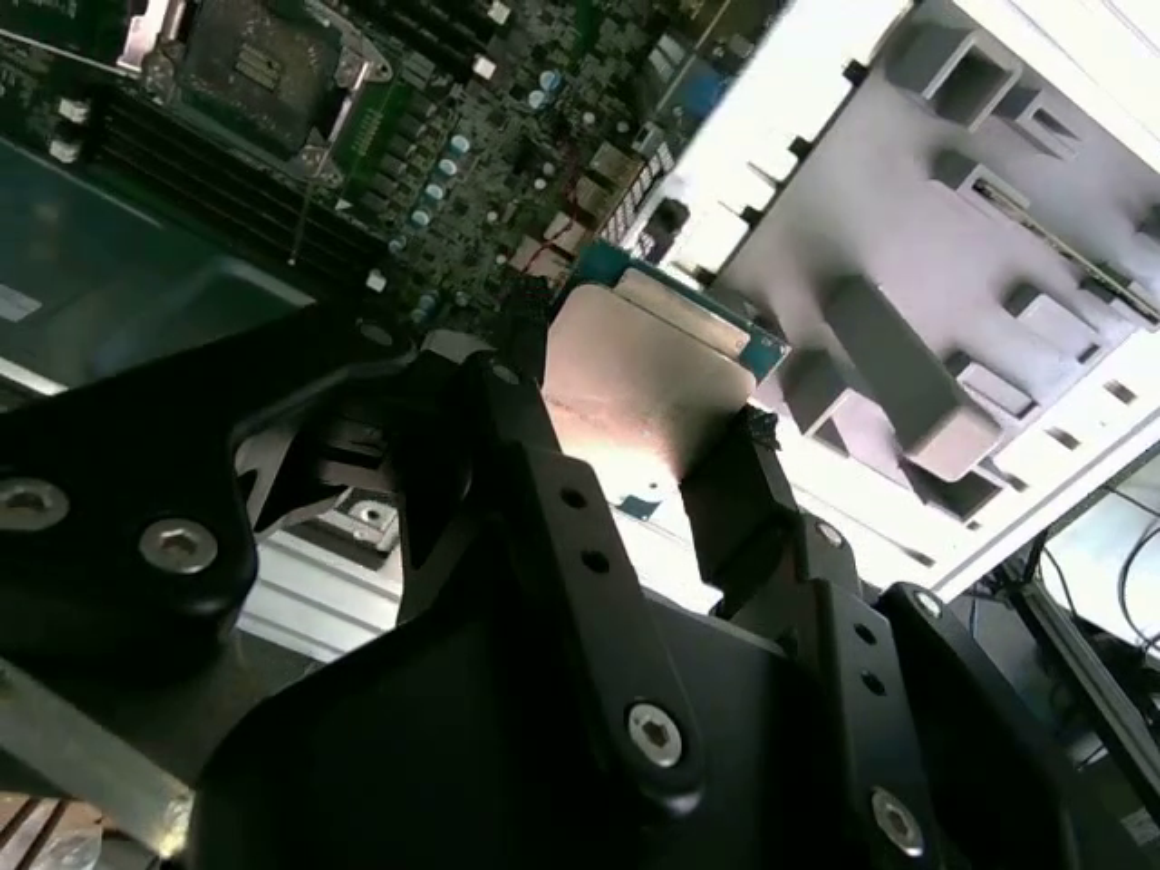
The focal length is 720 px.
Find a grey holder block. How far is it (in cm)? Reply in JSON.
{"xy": [945, 434], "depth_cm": 27.1}
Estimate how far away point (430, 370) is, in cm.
11.2
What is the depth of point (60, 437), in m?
0.067
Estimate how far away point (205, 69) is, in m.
0.317
